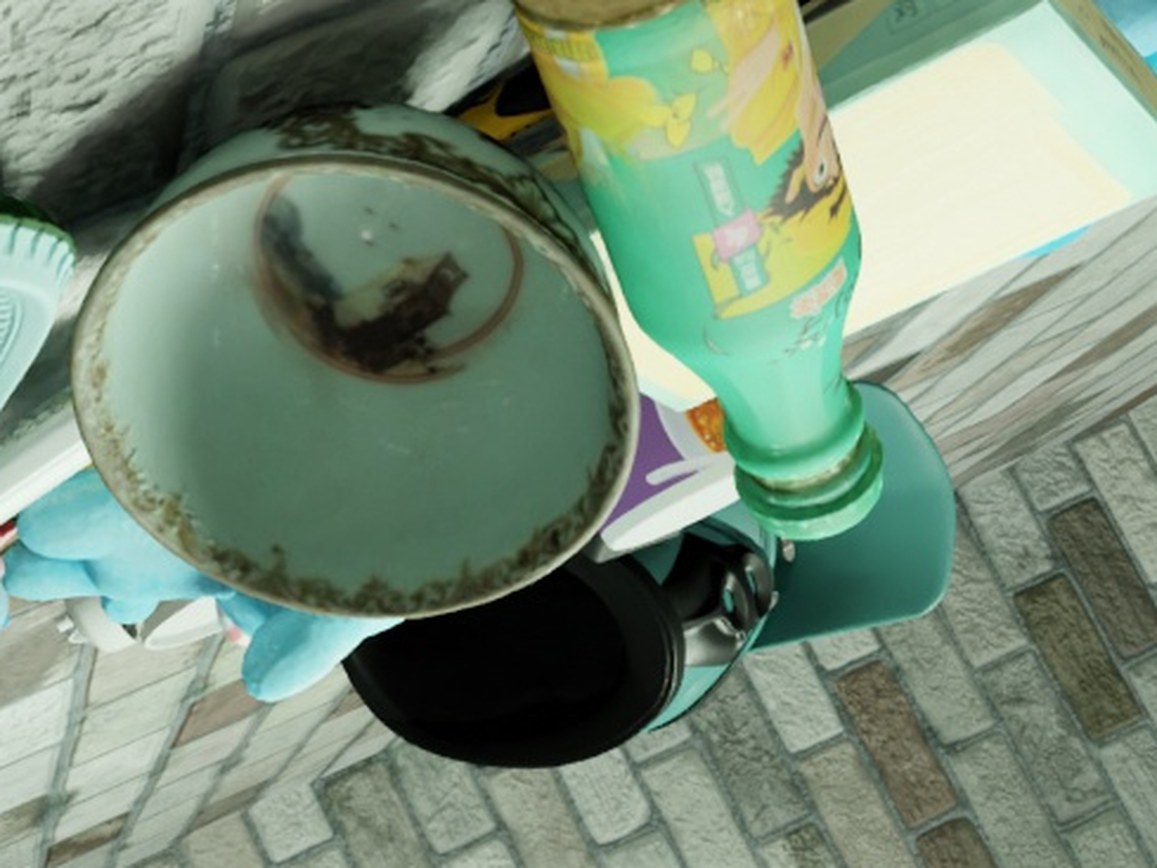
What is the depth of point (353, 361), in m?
0.586
